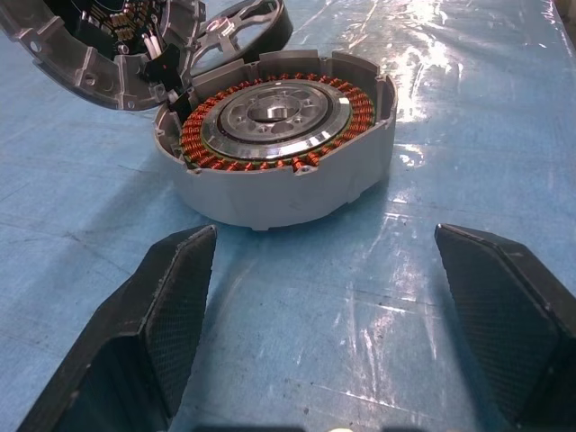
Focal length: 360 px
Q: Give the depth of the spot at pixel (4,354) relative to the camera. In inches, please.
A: 4.4
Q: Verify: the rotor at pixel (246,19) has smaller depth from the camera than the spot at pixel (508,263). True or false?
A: False.
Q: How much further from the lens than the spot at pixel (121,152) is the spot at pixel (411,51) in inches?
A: 1.8
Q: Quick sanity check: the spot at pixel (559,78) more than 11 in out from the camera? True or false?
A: False.
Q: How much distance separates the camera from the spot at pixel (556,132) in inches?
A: 6.2
